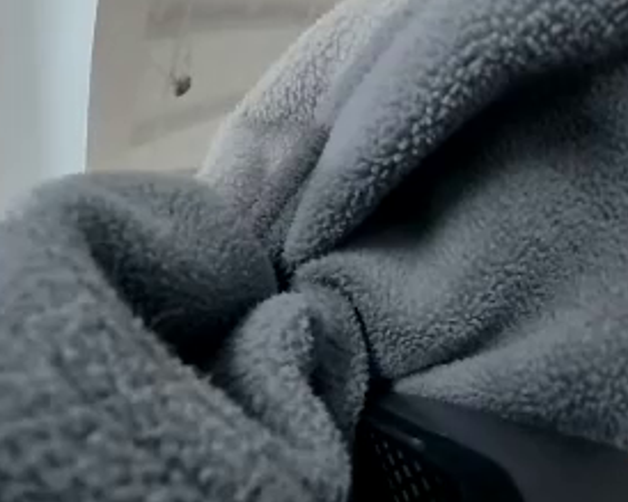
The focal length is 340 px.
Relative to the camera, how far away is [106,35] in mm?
790

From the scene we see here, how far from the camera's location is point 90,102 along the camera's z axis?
3.043 feet

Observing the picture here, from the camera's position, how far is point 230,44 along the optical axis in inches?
132.67

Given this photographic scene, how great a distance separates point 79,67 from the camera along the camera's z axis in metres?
0.859

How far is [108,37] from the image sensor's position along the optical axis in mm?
803

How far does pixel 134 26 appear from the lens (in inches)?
33.78

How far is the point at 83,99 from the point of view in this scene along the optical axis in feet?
3.044

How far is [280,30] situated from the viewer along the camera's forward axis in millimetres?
3994
